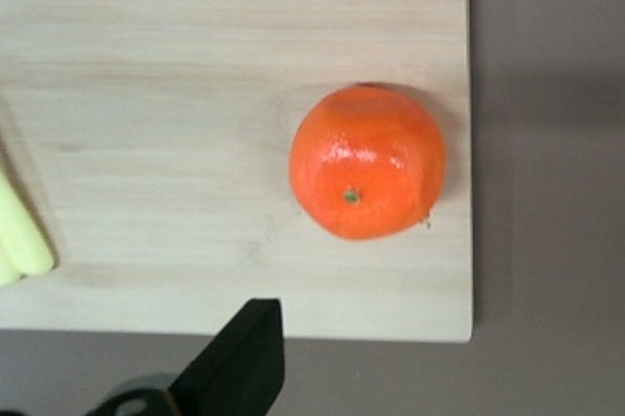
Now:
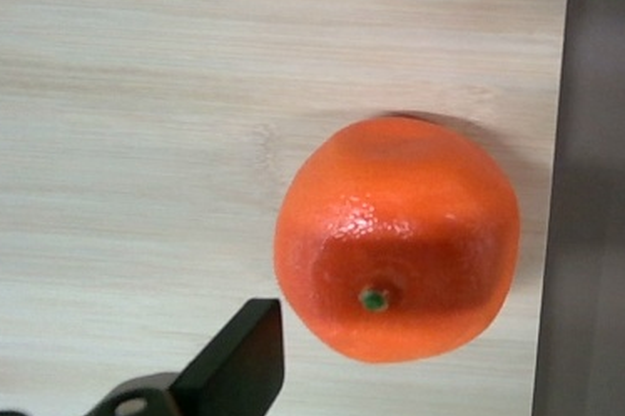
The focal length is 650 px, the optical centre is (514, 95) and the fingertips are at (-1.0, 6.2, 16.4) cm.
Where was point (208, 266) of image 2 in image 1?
[244, 193]
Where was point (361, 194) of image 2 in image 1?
[340, 134]
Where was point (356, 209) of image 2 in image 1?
[337, 144]
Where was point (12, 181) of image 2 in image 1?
[108, 141]
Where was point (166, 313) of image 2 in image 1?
[217, 227]
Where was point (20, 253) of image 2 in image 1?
[116, 190]
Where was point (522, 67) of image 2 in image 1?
[441, 50]
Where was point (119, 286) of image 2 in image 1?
[185, 210]
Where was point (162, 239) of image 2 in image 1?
[213, 176]
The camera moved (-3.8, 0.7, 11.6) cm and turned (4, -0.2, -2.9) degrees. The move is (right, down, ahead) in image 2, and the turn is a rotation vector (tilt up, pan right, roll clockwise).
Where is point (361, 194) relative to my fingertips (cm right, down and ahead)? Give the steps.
Same point in image 1: (340, 134)
Lens distortion: small
Without the rotation = (340, 134) rotated by (-4, 0.2, 2.9) degrees = (338, 171)
Shift in x = 338 − 361 = -23 px
Pixels from centre = 338 − 514 = -176 px
Depth = (focal length × move right − pixels from centre × move ahead) / shift = (650 × (-3.8) − (-176) × 11.6) / (-23) = (-2470 − (-2041.6)) / (-23) = -428.4 / (-23) = 18.6 cm
Right of the camera = (x − centre x) × depth / focal length = (361 − 514) × 18.6 / 650 = -4.4 cm
Down from the camera = (y − centre y) × depth / focal length = (194 − 95) × 18.6 / 650 = 2.8 cm
Offset = (right, down, depth) − fingertips = (-4.4, 2.8, 18.6) − (-1.0, 6.2, 16.4) = (-3.4, -3.4, 2.2) cm
Between the fingers? no
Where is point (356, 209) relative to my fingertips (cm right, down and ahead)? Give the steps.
Same point in image 1: (337, 144)
Lens distortion: small, but the shift is too small to rely on once the turn is undone
Depth ≈ 18.0 cm
Right of the camera = (x − centre x) × depth / focal length = (356 − 514) × 18.0 / 650 = -4.4 cm
Down from the camera = (y − centre y) × depth / focal length = (209 − 95) × 18.0 / 650 = 3.2 cm
Offset = (right, down, depth) − fingertips = (-4.4, 3.2, 18.0) − (-1.0, 6.2, 16.4) = (-3.4, -3.0, 1.6) cm
Between the fingers? no
